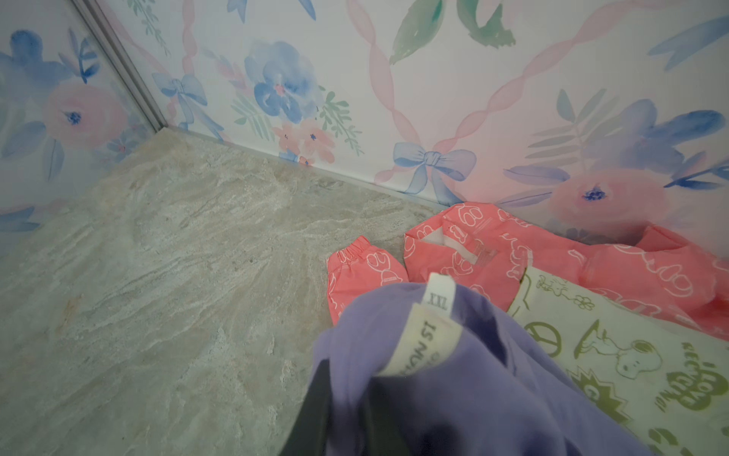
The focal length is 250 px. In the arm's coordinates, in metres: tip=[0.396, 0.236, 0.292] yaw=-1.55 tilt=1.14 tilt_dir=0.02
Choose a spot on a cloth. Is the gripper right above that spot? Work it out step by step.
Cloth: pixel (646, 366)
Spot straight below the gripper: (343, 373)
Offset right in the image: about 0.256 m
Offset up in the image: about 0.028 m
Image right, in the arm's axes = (cos(yaw), sin(yaw)) = (cos(-1.55), sin(-1.55)) = (0.021, -1.000)
Image up, in the arm's axes = (-sin(yaw), cos(yaw)) = (1.000, 0.021)
Move = offset right * image right + offset up * image up = 0.256 * (0.021, -1.000) + 0.028 * (1.000, 0.021) = (0.033, -0.255) m
New position = tip + move = (0.396, 0.236) + (0.033, -0.255) = (0.429, -0.019) m
Length of the move = sqrt(0.033^2 + (-0.255)^2) = 0.257 m
Lined up (within 0.02 m)? 0.257 >= 0.02, so no
